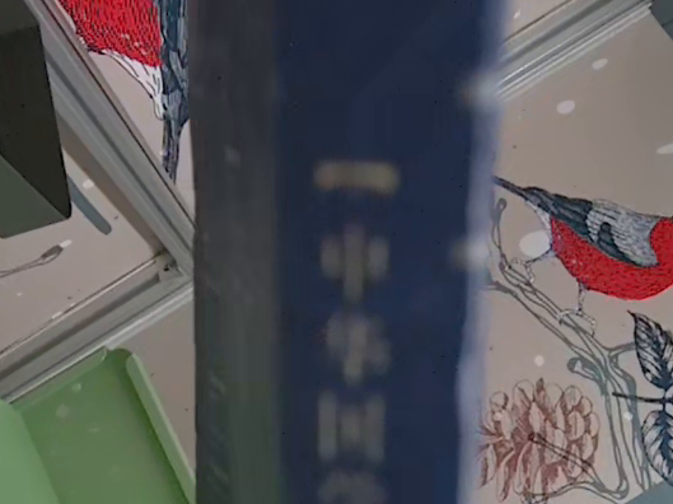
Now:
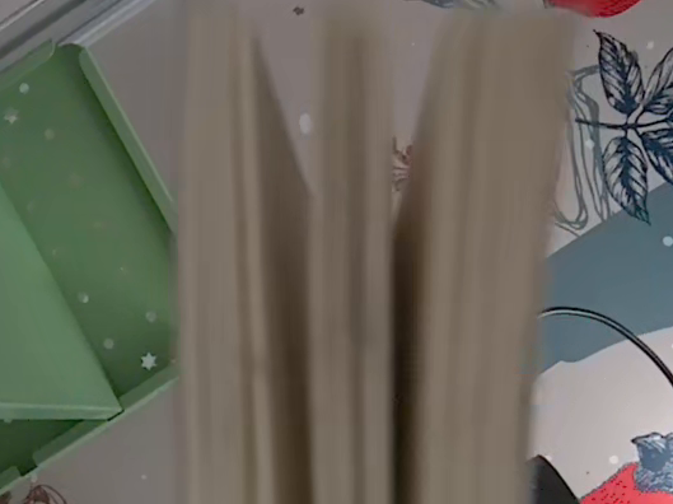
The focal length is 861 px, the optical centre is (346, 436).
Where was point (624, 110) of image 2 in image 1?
[661, 384]
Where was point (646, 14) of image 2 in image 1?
out of view
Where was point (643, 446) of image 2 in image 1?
out of view
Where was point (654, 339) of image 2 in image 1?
out of view
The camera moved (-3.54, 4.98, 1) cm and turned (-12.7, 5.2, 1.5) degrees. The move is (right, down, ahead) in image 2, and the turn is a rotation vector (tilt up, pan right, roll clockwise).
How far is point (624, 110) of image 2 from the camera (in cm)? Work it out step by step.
Match in image 1: (661, 384)
Lens distortion: small, but non-square pixels can throw off triangulation
Depth by eye ≈ 78.1 cm
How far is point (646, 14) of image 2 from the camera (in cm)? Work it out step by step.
Match in image 1: out of view, so can't triangulate
Depth by eye ≈ 77.6 cm
